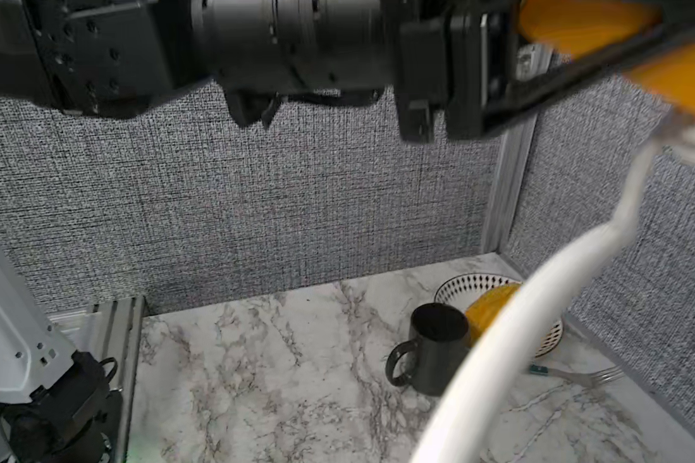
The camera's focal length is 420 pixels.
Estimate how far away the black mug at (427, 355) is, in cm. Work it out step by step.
Physical span ≈ 12.0 cm
Edge pixels: (411, 385), (453, 308)
Span in pixels = √((453 − 411)² + (385 − 308)²) = 88 px
Distance from the camera = focal length × physical span ÷ span in pixels = 420 × 12.0 ÷ 88 = 57.3 cm
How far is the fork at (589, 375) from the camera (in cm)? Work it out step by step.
Physical span ≈ 12.1 cm
Edge pixels: (540, 374), (618, 377)
Span in pixels = √((618 − 540)² + (377 − 374)²) = 78 px
Distance from the camera = focal length × physical span ÷ span in pixels = 420 × 12.1 ÷ 78 = 65.2 cm
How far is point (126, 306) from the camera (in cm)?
73.3
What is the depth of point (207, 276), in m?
0.789
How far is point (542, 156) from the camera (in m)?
0.843
